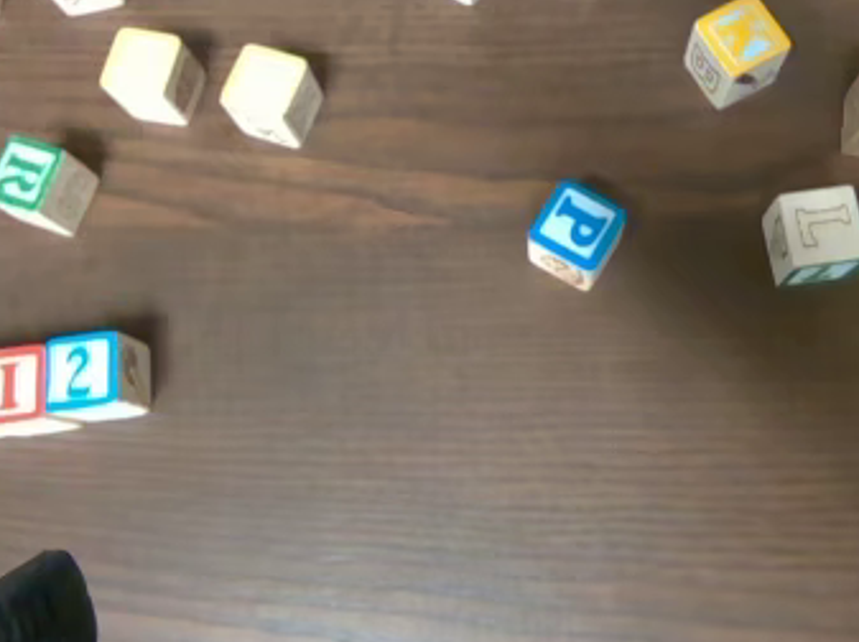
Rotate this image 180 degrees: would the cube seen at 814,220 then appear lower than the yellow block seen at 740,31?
No.
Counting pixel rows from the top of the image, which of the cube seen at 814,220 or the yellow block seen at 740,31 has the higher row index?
The cube.
